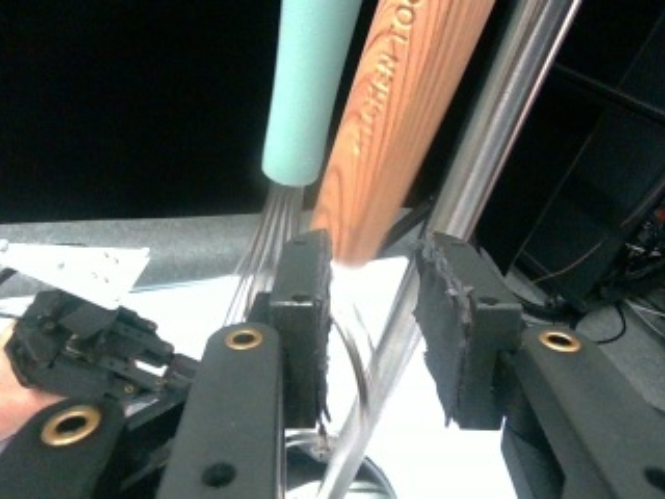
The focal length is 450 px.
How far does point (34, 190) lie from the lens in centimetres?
111.6

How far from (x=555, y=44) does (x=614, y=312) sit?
6.241 feet

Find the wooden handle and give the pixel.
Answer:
(400, 115)

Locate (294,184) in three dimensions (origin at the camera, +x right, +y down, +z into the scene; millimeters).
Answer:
(-14, -24, 168)

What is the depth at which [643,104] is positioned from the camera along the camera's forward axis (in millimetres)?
960

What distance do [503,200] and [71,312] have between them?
1350 mm

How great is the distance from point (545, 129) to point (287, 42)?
1.280 metres

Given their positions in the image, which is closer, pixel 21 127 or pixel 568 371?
pixel 568 371

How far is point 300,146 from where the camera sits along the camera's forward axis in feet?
0.519

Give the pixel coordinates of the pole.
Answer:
(493, 115)

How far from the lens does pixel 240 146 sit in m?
1.244

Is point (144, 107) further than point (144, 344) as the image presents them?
Yes

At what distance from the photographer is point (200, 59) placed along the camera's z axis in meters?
1.049

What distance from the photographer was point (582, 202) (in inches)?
55.78

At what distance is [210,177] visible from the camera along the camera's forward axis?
1.275 metres

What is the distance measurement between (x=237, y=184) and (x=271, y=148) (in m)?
1.196

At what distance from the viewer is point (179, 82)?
1067 millimetres

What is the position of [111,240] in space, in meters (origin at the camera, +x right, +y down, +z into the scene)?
(-0.634, -0.027, 1.285)

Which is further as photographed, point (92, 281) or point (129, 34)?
point (129, 34)
